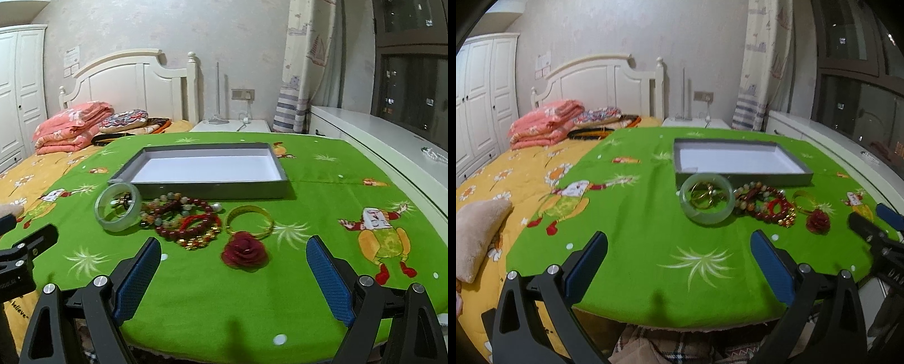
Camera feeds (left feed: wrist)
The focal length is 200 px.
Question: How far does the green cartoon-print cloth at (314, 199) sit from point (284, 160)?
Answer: 15.3 cm

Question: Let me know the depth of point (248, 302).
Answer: 16.2 cm

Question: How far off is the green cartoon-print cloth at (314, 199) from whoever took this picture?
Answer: 29.7 cm

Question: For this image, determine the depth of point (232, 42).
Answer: 126.5 cm

